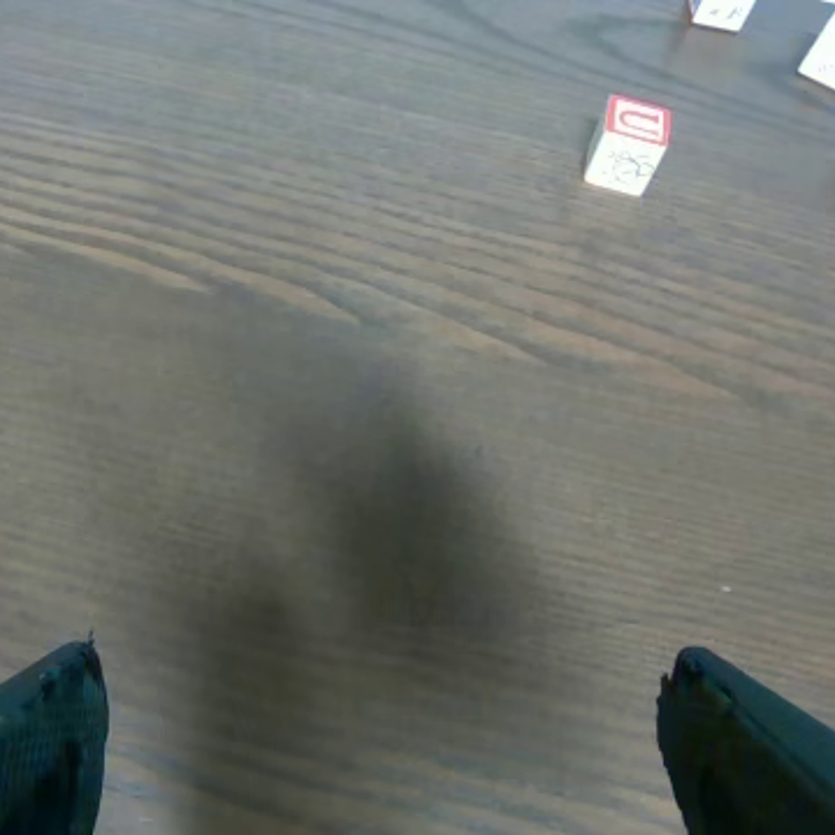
What lateral direction should the gripper take to approach the small cream wooden block at (629, 142)? Format: JSON

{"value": "right"}

Does pushing the gripper 100 millimetres ahead make its fingertips overshoot the small cream wooden block at (629, 142)? Format: JSON

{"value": false}

